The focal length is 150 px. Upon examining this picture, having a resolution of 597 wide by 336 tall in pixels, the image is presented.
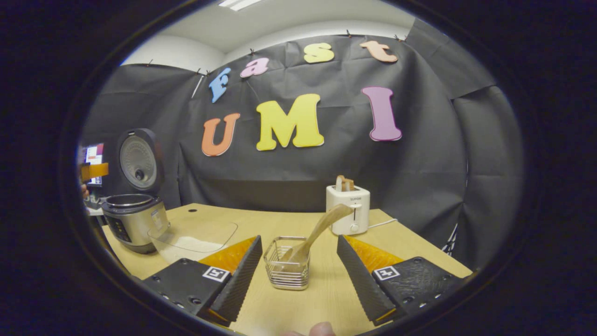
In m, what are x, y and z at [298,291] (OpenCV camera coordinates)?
(0.003, 0.233, 0.214)

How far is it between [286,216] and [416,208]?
65.1 centimetres

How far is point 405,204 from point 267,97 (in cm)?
97.9

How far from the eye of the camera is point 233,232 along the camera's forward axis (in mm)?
504

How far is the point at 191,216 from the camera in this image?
0.630 metres

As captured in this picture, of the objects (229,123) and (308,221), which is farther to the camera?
(229,123)

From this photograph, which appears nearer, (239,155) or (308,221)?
(308,221)

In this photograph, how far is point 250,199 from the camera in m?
0.821

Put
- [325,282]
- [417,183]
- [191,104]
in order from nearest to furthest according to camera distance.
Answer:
[325,282] → [417,183] → [191,104]

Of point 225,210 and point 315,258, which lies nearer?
point 315,258

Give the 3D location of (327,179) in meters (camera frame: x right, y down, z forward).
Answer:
(0.142, -0.012, 0.693)

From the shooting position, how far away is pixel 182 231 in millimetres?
437

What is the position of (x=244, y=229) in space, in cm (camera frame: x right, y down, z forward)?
(-20.0, 20.7, 53.7)

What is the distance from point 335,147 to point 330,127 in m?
0.109

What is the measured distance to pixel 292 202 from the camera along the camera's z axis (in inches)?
29.87

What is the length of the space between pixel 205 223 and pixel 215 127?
714mm

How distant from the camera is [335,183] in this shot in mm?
688

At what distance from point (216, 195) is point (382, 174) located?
0.961 meters

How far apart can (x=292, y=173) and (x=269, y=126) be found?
1.027 feet

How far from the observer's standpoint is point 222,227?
1.774 ft

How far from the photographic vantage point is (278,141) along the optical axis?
74.2 centimetres

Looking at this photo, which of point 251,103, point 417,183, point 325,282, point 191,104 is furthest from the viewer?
point 191,104

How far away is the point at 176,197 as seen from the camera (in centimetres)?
97.5
